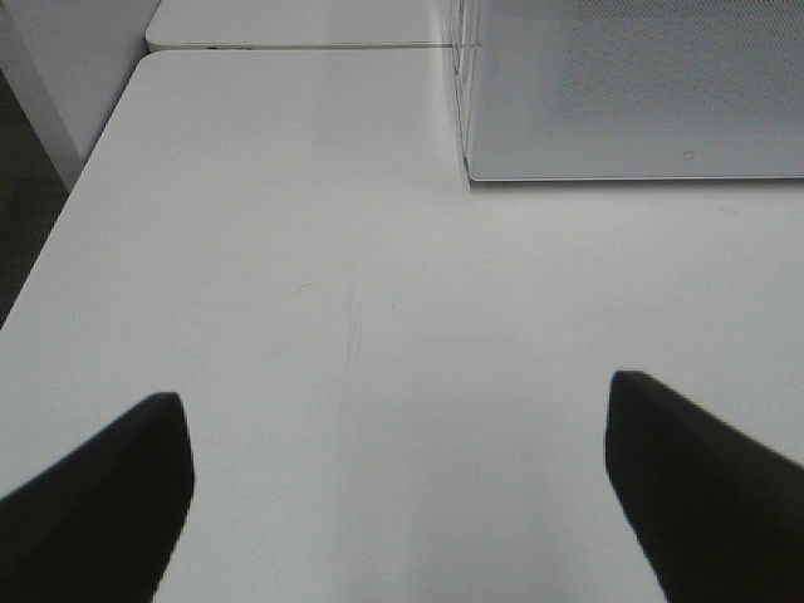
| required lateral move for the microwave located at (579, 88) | Right |
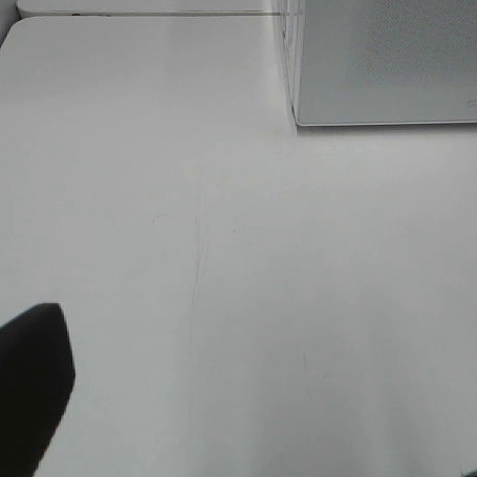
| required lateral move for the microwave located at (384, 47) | Right |
